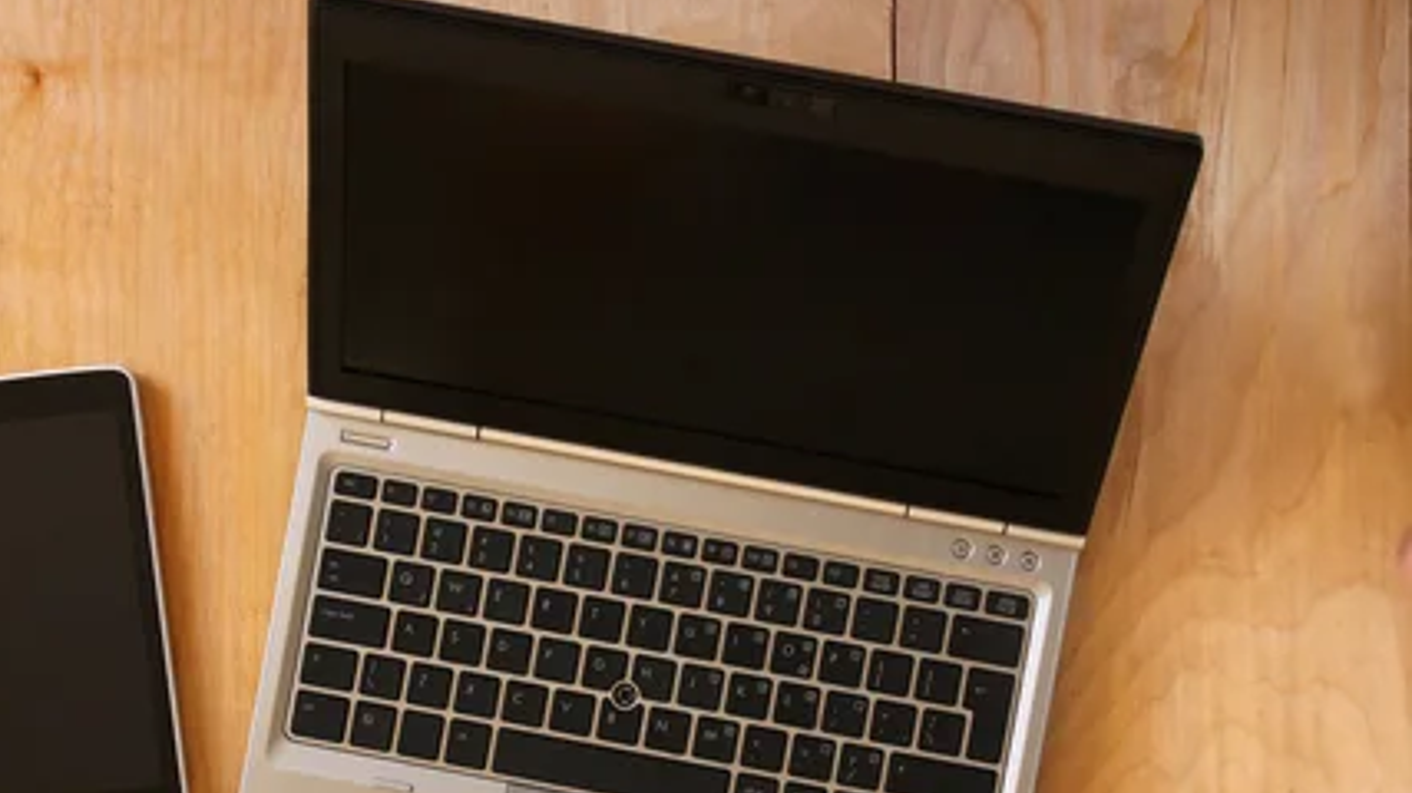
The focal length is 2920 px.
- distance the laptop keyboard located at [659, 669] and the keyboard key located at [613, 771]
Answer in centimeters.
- roughly 4.4 centimeters
